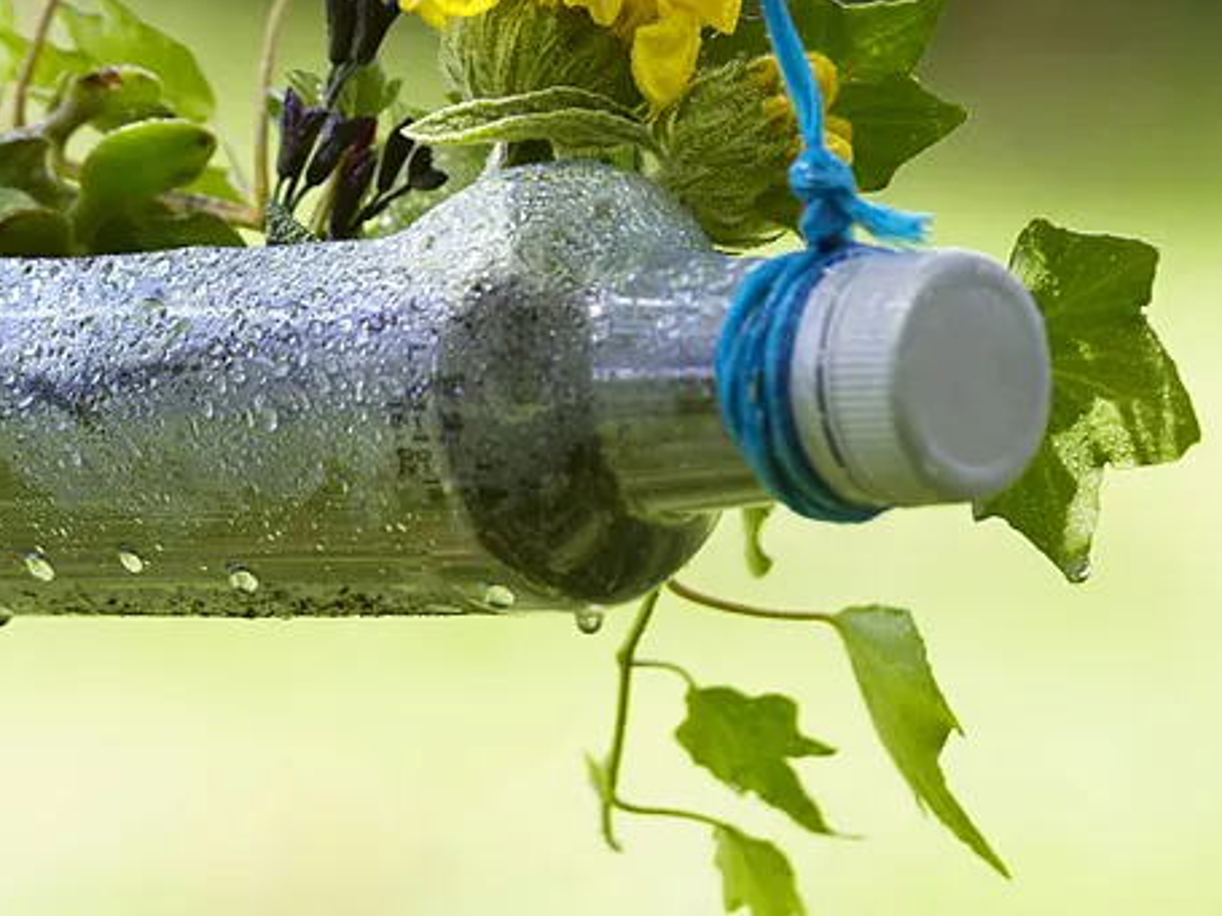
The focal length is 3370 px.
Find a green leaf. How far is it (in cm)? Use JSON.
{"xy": [1094, 388], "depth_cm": 51.7}
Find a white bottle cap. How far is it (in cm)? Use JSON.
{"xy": [922, 380], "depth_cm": 40.7}
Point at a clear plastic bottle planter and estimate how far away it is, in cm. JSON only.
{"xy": [363, 409], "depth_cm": 45.1}
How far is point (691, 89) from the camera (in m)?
0.48
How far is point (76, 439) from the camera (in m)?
0.48
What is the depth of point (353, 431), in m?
0.45
